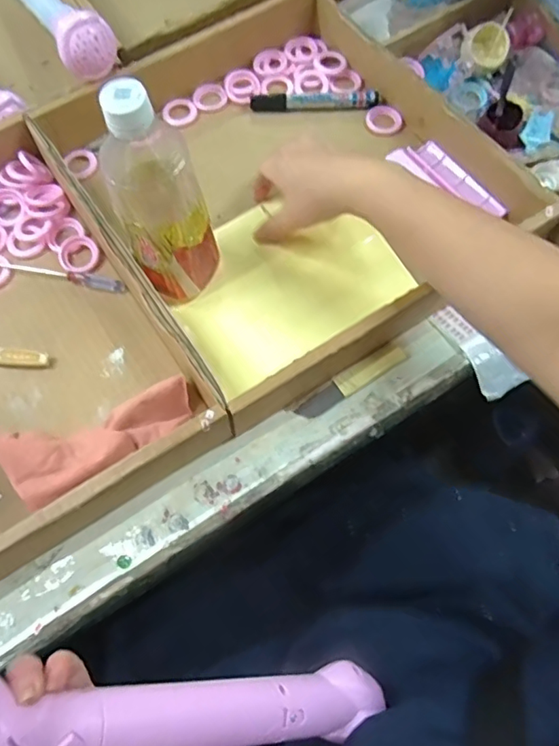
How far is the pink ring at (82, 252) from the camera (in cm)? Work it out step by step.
Opposite edges: (57, 254), (101, 254)
Actual size: about 4.2 cm
Apparent size = 101 - 57 = 44 px
Focal length: about 540 px
Distance from the camera = focal length * actual size / apparent size = 540 * 4.2 / 44 = 51.5 cm
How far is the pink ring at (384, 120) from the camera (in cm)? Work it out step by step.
Opposite edges: (364, 120), (404, 121)
Actual size: about 4.1 cm
Apparent size = sqrt((404 - 364)^2 + (121 - 120)^2) = 40 px
Distance from the camera = focal length * actual size / apparent size = 540 * 4.1 / 40 = 55.4 cm
